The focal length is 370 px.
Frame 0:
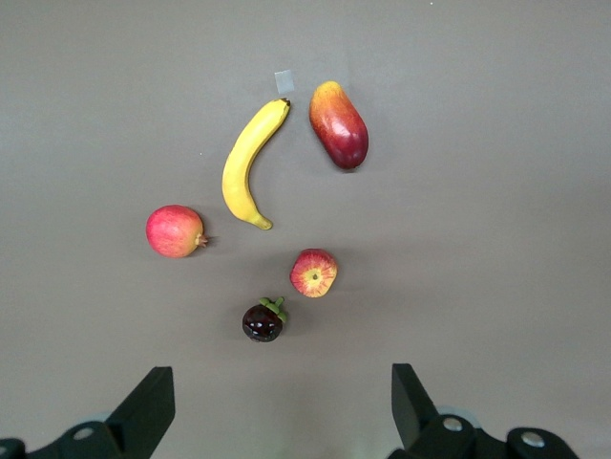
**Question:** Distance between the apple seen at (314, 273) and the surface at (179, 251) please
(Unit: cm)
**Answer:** ~19.6 centimeters

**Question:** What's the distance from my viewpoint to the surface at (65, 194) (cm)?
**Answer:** ~57.4 centimeters

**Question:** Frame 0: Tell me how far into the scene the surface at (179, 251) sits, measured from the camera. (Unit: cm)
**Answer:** ~52.8 centimeters

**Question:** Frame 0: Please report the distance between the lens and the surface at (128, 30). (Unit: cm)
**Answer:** ~52.4 centimeters

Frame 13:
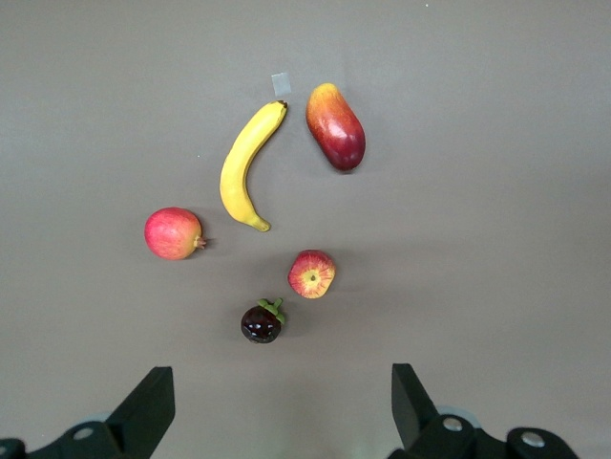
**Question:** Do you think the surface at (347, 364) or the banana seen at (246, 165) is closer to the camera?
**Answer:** The banana seen at (246, 165)

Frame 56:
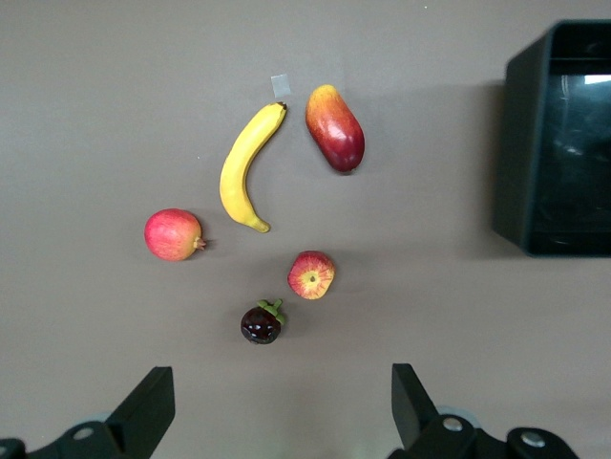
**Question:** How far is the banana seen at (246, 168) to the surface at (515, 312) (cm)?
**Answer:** ~48.2 centimeters

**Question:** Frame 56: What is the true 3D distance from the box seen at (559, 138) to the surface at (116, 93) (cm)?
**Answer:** ~65.3 centimeters

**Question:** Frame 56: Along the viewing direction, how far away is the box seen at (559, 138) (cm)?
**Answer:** ~53.3 centimeters

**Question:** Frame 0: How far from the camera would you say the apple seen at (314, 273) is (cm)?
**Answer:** ~52.4 centimeters

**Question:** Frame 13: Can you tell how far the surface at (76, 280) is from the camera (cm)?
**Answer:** ~60.3 centimeters

